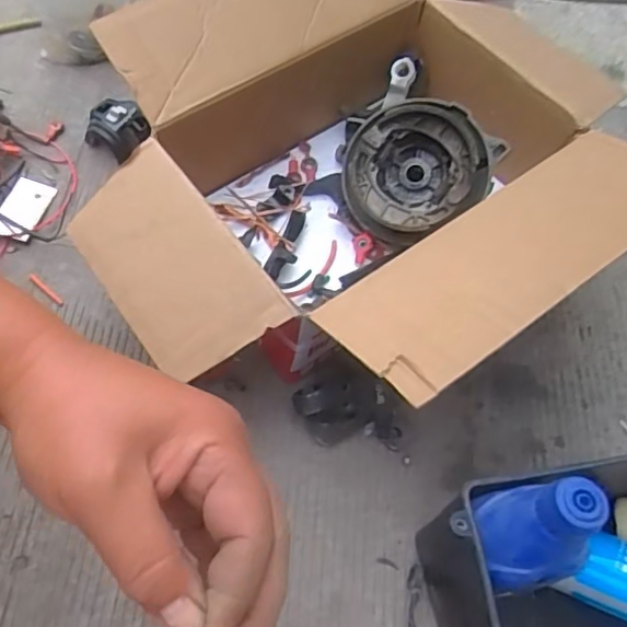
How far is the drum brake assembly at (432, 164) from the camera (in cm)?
57.5
